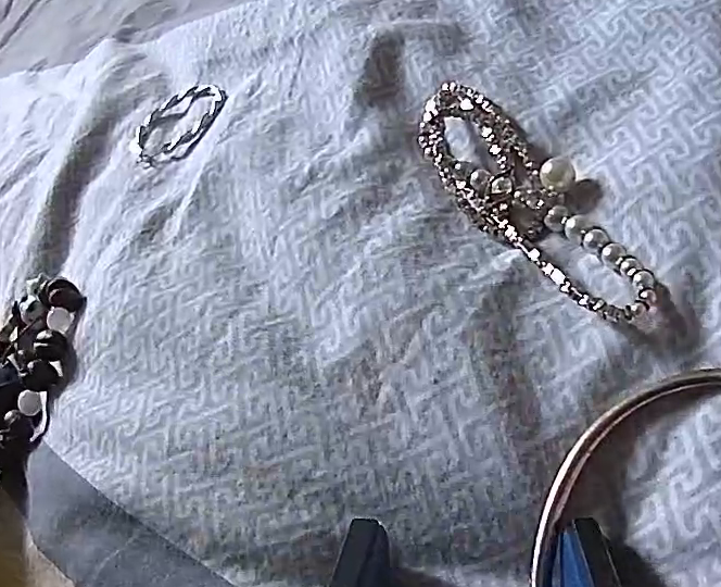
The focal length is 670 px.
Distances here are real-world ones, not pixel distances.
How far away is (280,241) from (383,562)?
90 millimetres

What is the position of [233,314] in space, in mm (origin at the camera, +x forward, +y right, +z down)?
(159, -30, 5)

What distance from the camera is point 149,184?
218 millimetres

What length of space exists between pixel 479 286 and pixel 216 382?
2.46 inches

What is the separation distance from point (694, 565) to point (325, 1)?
220 mm

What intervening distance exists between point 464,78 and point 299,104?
5.5cm

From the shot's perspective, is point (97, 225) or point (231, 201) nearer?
point (231, 201)

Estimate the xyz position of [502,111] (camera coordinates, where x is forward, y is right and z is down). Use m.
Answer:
(0.162, 0.034, -0.046)

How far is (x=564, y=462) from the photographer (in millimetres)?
106

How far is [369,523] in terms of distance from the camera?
111 mm

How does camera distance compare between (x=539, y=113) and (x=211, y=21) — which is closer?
(x=539, y=113)

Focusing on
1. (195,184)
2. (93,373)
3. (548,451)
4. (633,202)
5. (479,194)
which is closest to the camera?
(548,451)

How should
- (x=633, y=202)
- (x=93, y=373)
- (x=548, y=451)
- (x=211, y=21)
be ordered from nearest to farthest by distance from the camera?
(x=548, y=451) → (x=633, y=202) → (x=93, y=373) → (x=211, y=21)

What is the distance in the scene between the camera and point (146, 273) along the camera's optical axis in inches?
7.31

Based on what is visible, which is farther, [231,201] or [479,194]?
[231,201]

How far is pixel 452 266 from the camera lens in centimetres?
14.1

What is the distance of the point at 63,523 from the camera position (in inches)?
5.72

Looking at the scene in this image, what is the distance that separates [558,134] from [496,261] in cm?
3.9

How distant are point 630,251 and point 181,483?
10.4cm

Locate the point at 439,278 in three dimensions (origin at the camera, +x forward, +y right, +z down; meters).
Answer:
(0.140, 0.016, -0.003)

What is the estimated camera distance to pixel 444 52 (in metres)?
0.186

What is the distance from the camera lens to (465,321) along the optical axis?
13.1cm

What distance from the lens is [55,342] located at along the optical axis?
18.2 cm
